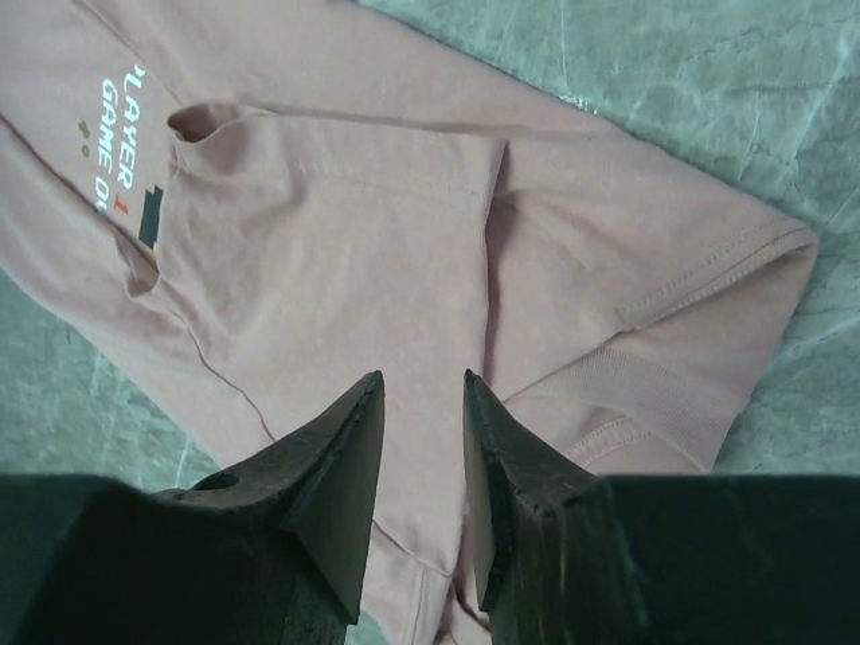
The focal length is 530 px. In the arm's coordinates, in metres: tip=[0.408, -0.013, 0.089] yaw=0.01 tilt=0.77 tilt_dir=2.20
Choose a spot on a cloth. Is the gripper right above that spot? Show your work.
Cloth: pixel (276, 200)
Where the gripper would land: (519, 324)
Offset right in the picture ≈ -0.121 m
Offset up in the picture ≈ 0.046 m
Picture right, in the arm's axes = (cos(yaw), sin(yaw)) = (cos(0.01), sin(0.01)) = (1.000, 0.010)
Picture up, in the arm's axes = (-sin(yaw), cos(yaw)) = (-0.010, 1.000)
Move = offset right · picture right + offset up · picture up = -0.121 · (1.000, 0.010) + 0.046 · (-0.010, 1.000) = (-0.121, 0.045) m
Goal = tip + move = (0.408, -0.013) + (-0.121, 0.045) = (0.287, 0.032) m
Distance to move = √((-0.121)² + 0.045²) = 0.129 m
Lined up (within 0.02 m)? 0.129 ≥ 0.02, so no
